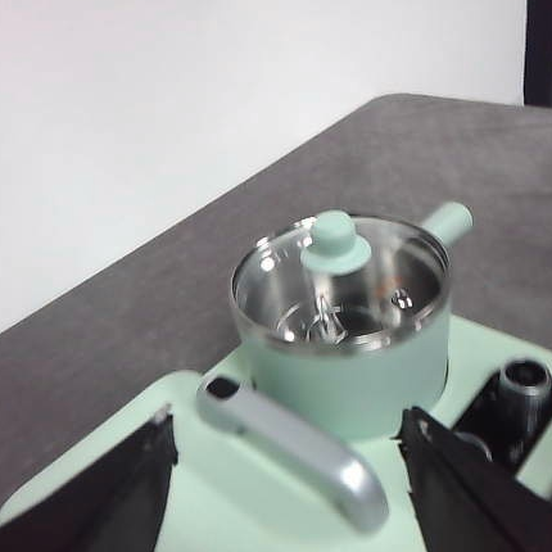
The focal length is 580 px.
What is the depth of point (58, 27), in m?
0.624
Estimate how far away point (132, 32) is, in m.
0.687
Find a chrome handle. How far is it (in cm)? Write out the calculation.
Location: (293, 443)
Edge pixels: (203, 380), (388, 514)
Size in the image = √((388 − 203)² + (514 − 380)²) = 228 px
Actual size ≈ 14.1 cm
Distance from the camera = focal length × actual size / size in the image = 580 × 14.1 / 228 = 35.9 cm
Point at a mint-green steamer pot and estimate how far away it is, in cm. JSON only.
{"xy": [342, 357], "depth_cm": 35.6}
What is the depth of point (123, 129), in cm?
71.7
